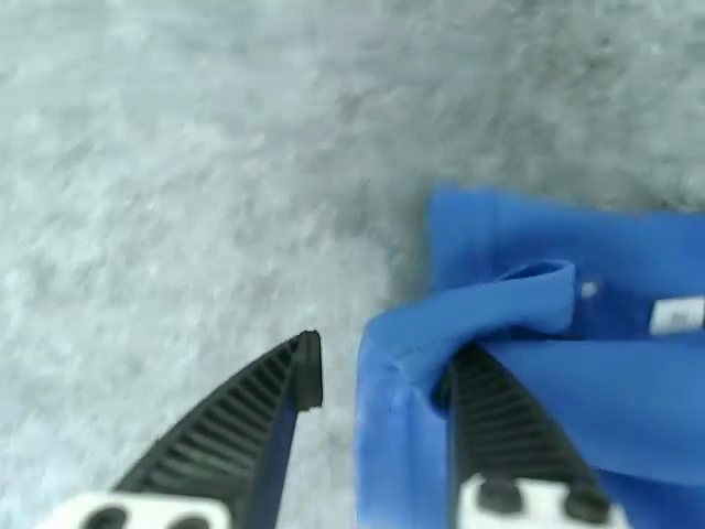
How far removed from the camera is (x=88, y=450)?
176 mm

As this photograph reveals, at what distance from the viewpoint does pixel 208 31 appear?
0.126 m

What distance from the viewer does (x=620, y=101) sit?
0.135m

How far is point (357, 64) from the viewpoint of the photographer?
129 millimetres

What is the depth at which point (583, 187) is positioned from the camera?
144mm

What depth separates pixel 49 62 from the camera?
0.420 ft

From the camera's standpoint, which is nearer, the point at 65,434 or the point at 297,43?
the point at 297,43

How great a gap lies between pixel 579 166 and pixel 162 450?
12.7cm

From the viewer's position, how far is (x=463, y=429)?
0.306 ft

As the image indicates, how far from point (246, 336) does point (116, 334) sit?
0.041 m

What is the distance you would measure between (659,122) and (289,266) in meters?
0.111

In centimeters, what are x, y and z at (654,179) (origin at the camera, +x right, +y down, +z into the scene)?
(8.9, -2.3, 14.4)

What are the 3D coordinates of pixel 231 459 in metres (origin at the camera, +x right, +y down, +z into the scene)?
(-0.019, 0.034, 0.087)

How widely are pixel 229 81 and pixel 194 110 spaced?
12 mm

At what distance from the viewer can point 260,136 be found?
5.32 inches

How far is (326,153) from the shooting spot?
137mm

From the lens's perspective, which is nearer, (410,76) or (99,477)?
(410,76)

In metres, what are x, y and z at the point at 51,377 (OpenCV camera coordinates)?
(-0.095, 0.038, 0.164)
